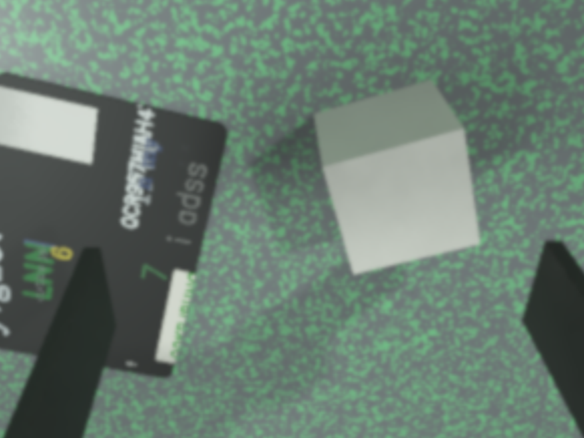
**Question:** Give the depth of the card near (103, 197) relative to the camera.
**Answer:** around 15 centimetres

**Question:** Find the distance between the block near (398, 177) and the camera.
**Answer:** around 12 centimetres

**Question:** how far the card near (103, 197) from the block near (398, 177)
**Answer:** around 7 centimetres

**Question:** Calculate the distance from the spot at (215, 37) to the spot at (390, 238).
**Answer:** around 6 centimetres

